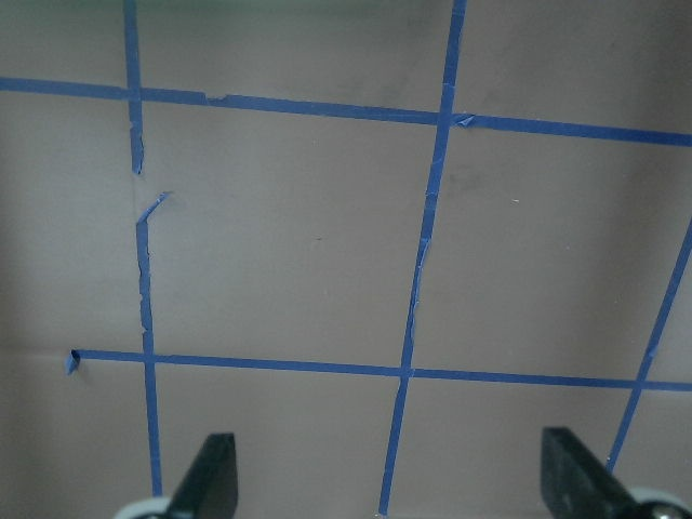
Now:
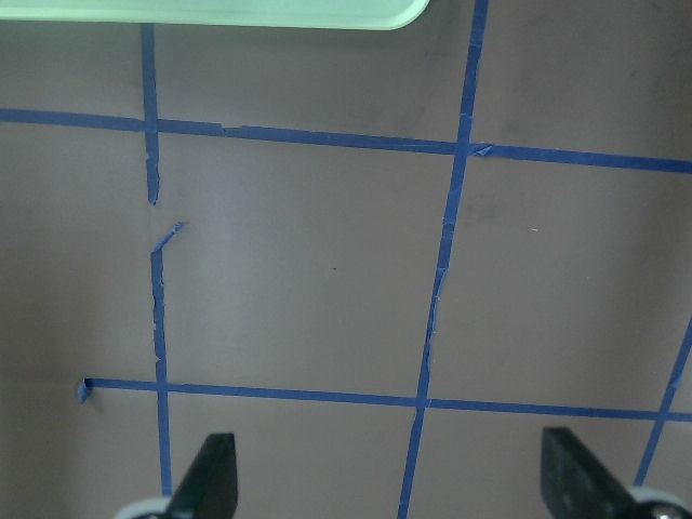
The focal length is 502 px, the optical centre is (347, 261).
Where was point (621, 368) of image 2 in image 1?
[599, 337]
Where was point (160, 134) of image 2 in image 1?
[143, 103]
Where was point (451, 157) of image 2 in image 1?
[434, 127]
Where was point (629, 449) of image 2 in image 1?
[607, 417]
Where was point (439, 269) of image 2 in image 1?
[422, 240]
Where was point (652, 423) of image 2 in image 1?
[629, 391]
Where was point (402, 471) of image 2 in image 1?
[387, 440]
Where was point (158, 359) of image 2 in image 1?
[145, 330]
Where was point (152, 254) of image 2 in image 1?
[138, 224]
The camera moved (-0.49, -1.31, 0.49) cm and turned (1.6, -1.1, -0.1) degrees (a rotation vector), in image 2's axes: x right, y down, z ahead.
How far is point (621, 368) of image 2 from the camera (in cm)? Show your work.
In image 1: (599, 337)
Lens distortion: small
Corrected for the turn = (599, 337) rotated by (-1.6, 1.1, 0.1) degrees = (612, 353)
Disparity in y = 353 - 368 = -15 px
Pixels from centre = 353 - 261 = 92 px
Depth = (focal length × move down - pixels from centre × move ahead) / disparity = (502 × (-1.31) - 92 × 0.49) / (-15) = (-657.62 - 45.08) / (-15) = -702.7 / (-15) = 46.8 cm
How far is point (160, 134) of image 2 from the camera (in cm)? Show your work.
In image 1: (143, 103)
Lens distortion: small
Corrected for the turn = (143, 103) rotated by (-1.6, 1.1, 0.1) degrees = (156, 119)
Disparity in y = 119 - 134 = -15 px
Pixels from centre = 119 - 261 = -142 px
Depth = (focal length × move down - pixels from centre × move ahead) / disparity = (502 × (-1.31) - (-142) × 0.49) / (-15) = (-657.62 - (-69.58)) / (-15) = -588.04 / (-15) = 39.2 cm
